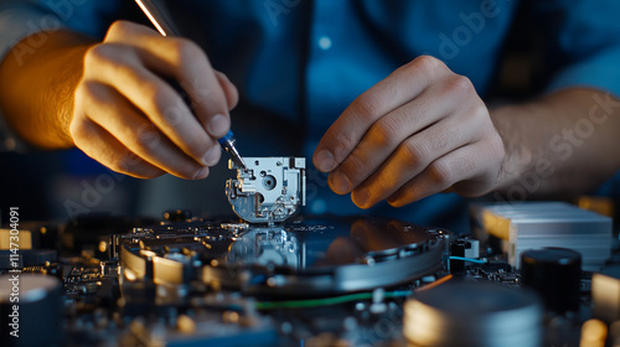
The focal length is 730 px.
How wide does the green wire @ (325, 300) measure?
0.003 m

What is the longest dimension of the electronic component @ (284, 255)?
0.159 m

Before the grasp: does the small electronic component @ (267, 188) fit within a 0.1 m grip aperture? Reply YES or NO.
YES

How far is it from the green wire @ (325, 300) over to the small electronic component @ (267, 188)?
0.117 m

